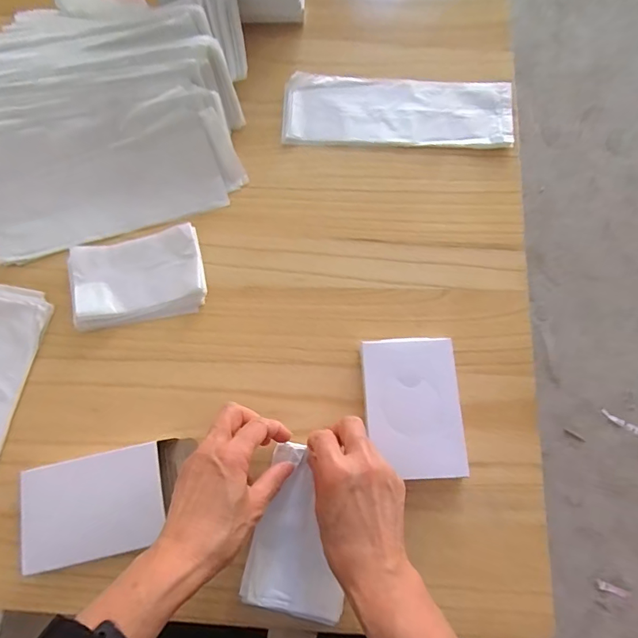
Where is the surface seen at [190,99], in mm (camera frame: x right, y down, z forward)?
(-130, -222, 457)

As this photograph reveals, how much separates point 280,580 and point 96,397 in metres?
0.238

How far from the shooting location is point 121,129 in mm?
470

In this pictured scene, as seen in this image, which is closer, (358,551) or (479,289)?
(358,551)

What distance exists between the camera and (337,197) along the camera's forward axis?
19.36 inches

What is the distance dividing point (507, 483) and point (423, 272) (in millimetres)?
213

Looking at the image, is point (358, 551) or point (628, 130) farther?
point (628, 130)

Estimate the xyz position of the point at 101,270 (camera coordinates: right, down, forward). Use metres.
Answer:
(-0.221, -0.049, 0.459)

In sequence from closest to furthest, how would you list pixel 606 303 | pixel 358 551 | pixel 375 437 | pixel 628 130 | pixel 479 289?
pixel 358 551
pixel 375 437
pixel 479 289
pixel 606 303
pixel 628 130

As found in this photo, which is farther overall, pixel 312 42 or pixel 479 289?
pixel 312 42

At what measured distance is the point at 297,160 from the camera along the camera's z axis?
0.504m

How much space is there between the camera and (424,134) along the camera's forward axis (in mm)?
499

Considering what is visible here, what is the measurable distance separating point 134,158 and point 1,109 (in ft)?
0.434

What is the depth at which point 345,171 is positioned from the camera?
0.499 meters

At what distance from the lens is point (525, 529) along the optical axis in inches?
15.45

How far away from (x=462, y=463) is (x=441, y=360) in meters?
0.092

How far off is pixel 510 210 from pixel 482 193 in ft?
0.112

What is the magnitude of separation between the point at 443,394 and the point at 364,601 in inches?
7.15

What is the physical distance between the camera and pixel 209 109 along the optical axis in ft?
1.507

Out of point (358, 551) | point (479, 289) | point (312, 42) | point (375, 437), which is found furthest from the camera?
point (312, 42)

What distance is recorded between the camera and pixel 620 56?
1.098 m

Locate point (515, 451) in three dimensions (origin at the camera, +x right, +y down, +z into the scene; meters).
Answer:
(0.178, 0.120, 0.410)

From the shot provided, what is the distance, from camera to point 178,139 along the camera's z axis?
47.2 cm
